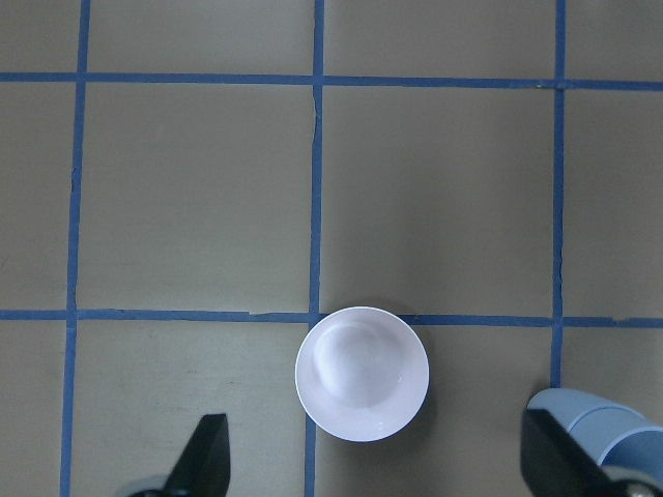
The real-world width of the pale pink bowl at (362, 373) is close to 4.8 inches.
